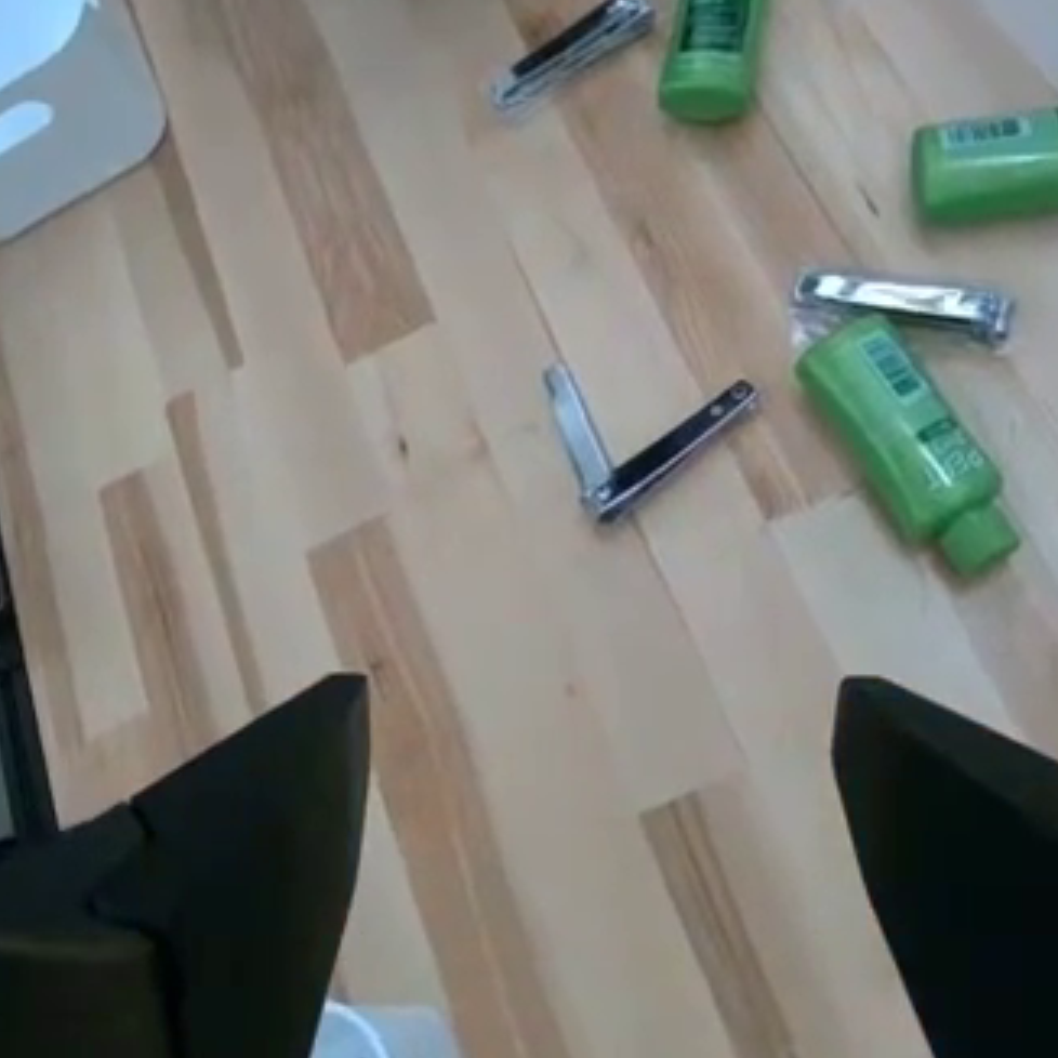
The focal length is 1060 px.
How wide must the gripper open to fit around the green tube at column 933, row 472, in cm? about 3.6 cm
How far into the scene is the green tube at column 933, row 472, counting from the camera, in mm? about 361 mm
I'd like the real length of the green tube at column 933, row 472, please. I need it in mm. about 100 mm
